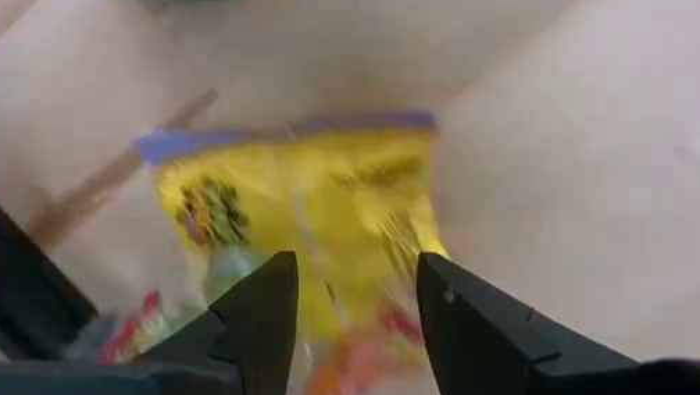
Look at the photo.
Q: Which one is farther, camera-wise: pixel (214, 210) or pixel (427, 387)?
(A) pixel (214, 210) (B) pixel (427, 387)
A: B
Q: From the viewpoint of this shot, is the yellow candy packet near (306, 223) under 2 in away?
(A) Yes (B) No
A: B
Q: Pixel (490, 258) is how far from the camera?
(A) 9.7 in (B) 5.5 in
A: B
